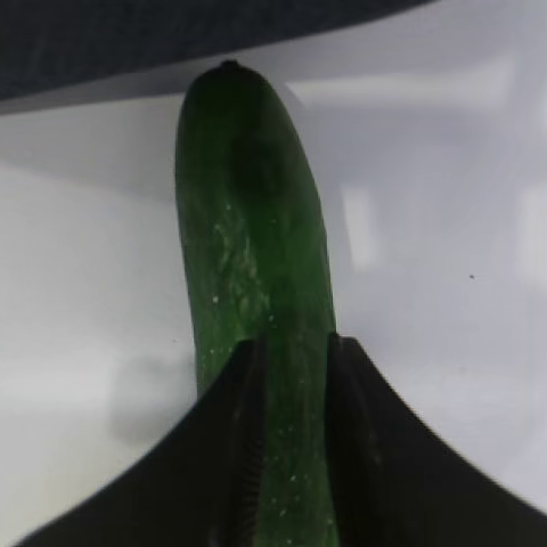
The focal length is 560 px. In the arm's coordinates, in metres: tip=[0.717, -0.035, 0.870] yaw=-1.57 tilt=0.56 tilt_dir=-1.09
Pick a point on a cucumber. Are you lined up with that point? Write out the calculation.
Cucumber: pixel (256, 296)
Where the gripper would land: (293, 370)
Error right in the image ~ -0.006 m
Error up in the image ~ 0.016 m
Image right, in the arm's axes = (cos(yaw), sin(yaw)) = (cos(-1.57), sin(-1.57)) = (0.001, -1.000)
Image up, in the arm's axes = (-sin(yaw), cos(yaw)) = (1.000, 0.001)
Move = error right * image right + error up * image up = -0.006 * (0.001, -1.000) + 0.016 * (1.000, 0.001) = (0.016, 0.006) m
Target = tip + move = (0.717, -0.035) + (0.016, 0.006) = (0.733, -0.029) m
Length of the move = sqrt(0.016**2 + 0.006**2) = 0.017 m
Lined up (within 0.02 m)? 0.017 < 0.02, so yes
